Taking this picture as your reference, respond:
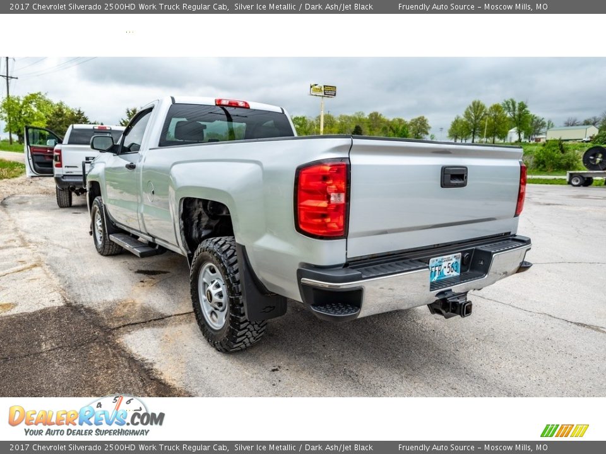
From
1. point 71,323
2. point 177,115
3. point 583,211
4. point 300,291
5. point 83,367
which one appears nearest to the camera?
point 300,291

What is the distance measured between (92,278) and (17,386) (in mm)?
2410

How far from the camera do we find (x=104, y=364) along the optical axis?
9.89ft

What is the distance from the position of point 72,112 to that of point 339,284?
8651 centimetres

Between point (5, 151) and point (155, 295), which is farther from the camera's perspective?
point (5, 151)

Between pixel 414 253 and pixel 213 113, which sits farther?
pixel 213 113

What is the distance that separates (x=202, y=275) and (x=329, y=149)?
1.61 m

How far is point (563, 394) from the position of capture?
273 cm

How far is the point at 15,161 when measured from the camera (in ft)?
85.0

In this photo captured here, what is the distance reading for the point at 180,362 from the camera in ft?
10.1

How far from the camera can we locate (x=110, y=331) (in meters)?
3.55

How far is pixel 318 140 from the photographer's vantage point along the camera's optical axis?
7.72ft

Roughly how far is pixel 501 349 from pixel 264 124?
10.7ft

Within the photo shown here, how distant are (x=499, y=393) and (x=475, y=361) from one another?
415 mm

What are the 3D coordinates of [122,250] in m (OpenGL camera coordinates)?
(-2.58, -0.34, -6.11)

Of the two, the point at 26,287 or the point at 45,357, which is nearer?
the point at 45,357

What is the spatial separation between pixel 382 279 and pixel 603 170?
21742 millimetres

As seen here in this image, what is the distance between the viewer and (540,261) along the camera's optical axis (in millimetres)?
5992

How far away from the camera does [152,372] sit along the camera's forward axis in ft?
9.59

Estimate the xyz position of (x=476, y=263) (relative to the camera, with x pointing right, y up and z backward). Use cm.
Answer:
(125, -27, -310)

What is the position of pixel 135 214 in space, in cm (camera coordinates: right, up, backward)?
(-181, 14, -463)

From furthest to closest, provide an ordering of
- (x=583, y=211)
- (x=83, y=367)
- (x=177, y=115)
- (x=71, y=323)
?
(x=583, y=211), (x=177, y=115), (x=71, y=323), (x=83, y=367)

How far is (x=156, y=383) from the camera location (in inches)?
110
